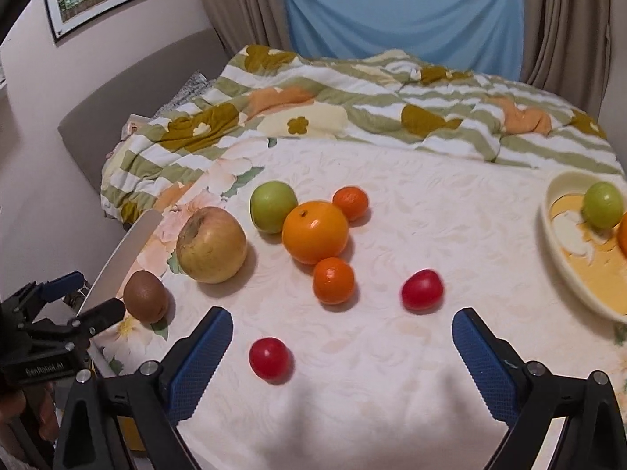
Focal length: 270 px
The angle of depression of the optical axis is 49°.
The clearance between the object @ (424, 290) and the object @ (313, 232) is 5.8 cm.
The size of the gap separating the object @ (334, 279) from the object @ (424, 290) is 3.7 cm.
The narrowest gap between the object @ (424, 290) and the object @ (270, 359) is 9.4 cm.
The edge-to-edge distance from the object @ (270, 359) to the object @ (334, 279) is 4.5 cm.
